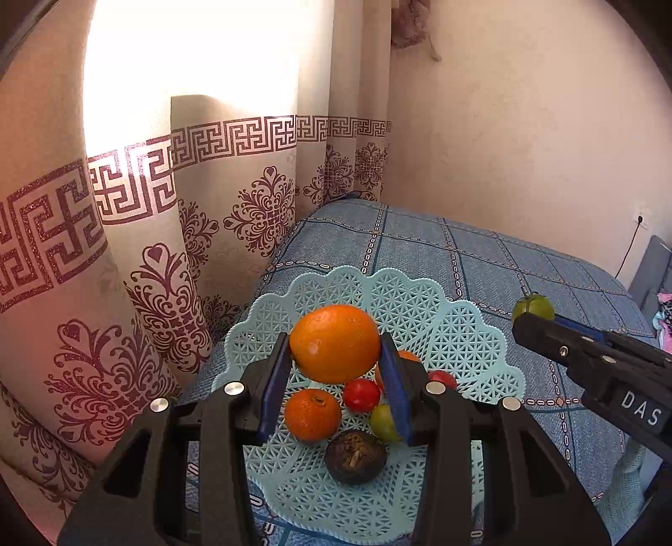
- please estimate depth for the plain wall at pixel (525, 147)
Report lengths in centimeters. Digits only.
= 78.5
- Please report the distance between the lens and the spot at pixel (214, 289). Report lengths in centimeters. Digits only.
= 37.5
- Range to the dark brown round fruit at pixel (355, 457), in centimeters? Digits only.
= 12.6
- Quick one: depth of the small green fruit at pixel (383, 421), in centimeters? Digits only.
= 15.1
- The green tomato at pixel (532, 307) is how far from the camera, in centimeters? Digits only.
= 12.0
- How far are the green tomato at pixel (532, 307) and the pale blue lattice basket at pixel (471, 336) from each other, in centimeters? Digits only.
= 8.8
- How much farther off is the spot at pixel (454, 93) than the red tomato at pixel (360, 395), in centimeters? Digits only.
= 61.7
